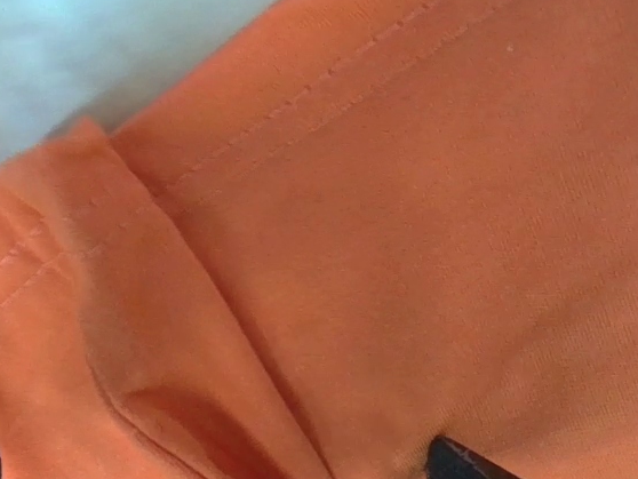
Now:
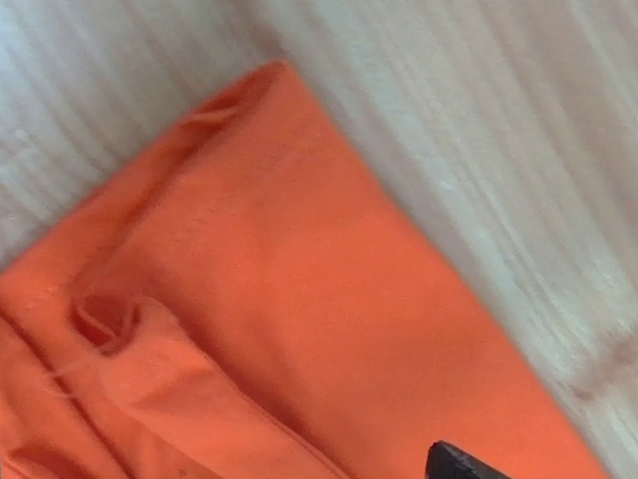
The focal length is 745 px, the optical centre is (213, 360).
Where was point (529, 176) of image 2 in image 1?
out of view
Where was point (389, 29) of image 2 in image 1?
out of view
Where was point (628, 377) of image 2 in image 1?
out of view
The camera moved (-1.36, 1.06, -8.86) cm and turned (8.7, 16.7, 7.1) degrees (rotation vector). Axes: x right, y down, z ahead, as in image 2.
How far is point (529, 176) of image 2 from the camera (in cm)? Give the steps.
Match in image 1: out of view, so can't triangulate
Depth by eye ≈ 21.6 cm
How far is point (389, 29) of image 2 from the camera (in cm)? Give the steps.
Match in image 1: out of view, so can't triangulate
Depth by eye ≈ 19.3 cm
